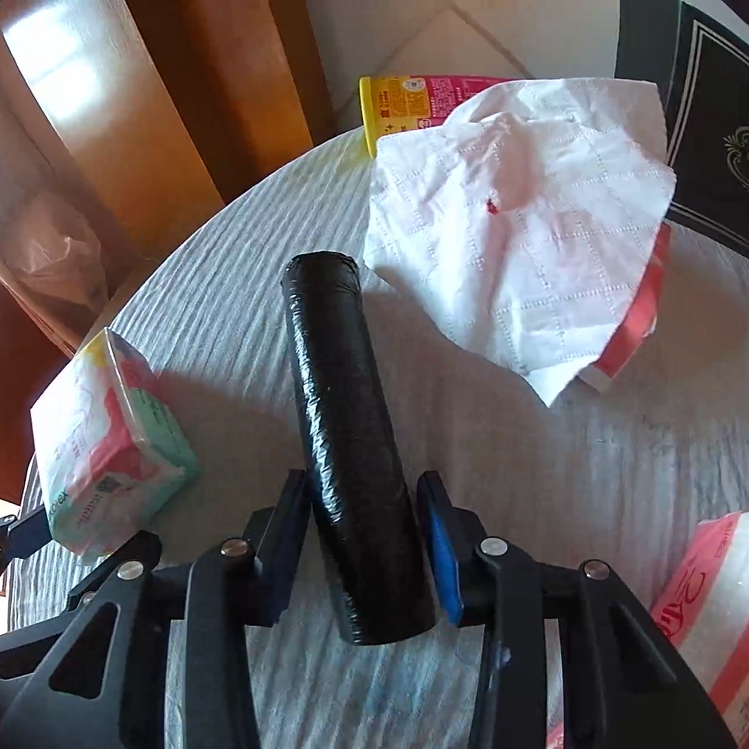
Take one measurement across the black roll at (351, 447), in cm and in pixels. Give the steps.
Real size ≈ 2.9 cm
Edges: (306, 457), (393, 438)
Apparent size = √((393 - 306)² + (457 - 438)²) = 89 px
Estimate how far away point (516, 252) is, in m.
0.107
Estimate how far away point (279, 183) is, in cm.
23.6
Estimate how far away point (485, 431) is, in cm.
13.3
